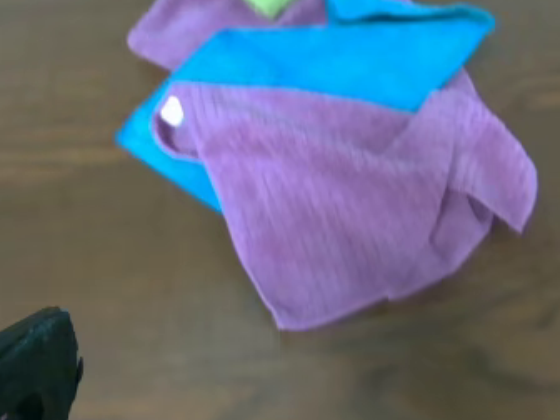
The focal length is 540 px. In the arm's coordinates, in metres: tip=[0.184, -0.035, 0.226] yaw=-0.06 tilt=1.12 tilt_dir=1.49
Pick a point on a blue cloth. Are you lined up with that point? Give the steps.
Blue cloth: pixel (392, 45)
Spot straight below the gripper: below the image
Offset right in the image ≈ 0.055 m
Offset up in the image ≈ 0.309 m
Image right, in the arm's axes = (cos(yaw), sin(yaw)) = (cos(-0.06), sin(-0.06)) = (0.998, -0.060)
Image up, in the arm's axes = (-sin(yaw), cos(yaw)) = (0.060, 0.998)
Move = offset right × image right + offset up × image up = 0.055 × (0.998, -0.060) + 0.309 × (0.060, 0.998) = (0.073, 0.305) m
New position = tip + move = (0.184, -0.035) + (0.073, 0.305) = (0.257, 0.270) m
Length of the move = √(0.073² + 0.305²) = 0.314 m
Lined up (within 0.02 m)? 0.314 ≥ 0.02, so no
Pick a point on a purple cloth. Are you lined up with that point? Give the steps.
Purple cloth: pixel (365, 187)
Spot straight below the gripper: below the image
Offset right in the image ≈ 0.030 m
Offset up in the image ≈ 0.175 m
Image right, in the arm's axes = (cos(yaw), sin(yaw)) = (cos(-0.06), sin(-0.06)) = (0.998, -0.060)
Image up, in the arm's axes = (-sin(yaw), cos(yaw)) = (0.060, 0.998)
Move = offset right × image right + offset up × image up = 0.030 × (0.998, -0.060) + 0.175 × (0.060, 0.998) = (0.040, 0.173) m
New position = tip + move = (0.184, -0.035) + (0.040, 0.173) = (0.224, 0.138) m
Length of the move = √(0.040² + 0.173²) = 0.178 m
Lined up (within 0.02 m)? 0.178 ≥ 0.02, so no
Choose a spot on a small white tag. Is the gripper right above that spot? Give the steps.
Small white tag: pixel (174, 109)
Spot straight below the gripper: below the image
Offset right in the image ≈ -0.112 m
Offset up in the image ≈ 0.252 m
Image right, in the arm's axes = (cos(yaw), sin(yaw)) = (cos(-0.06), sin(-0.06)) = (0.998, -0.060)
Image up, in the arm's axes = (-sin(yaw), cos(yaw)) = (0.060, 0.998)
Move = offset right × image right + offset up × image up = -0.112 × (0.998, -0.060) + 0.252 × (0.060, 0.998) = (-0.097, 0.258) m
New position = tip + move = (0.184, -0.035) + (-0.097, 0.258) = (0.087, 0.223) m
Length of the move = √((-0.097)² + 0.258²) = 0.276 m
Lined up (within 0.02 m)? 0.276 ≥ 0.02, so no
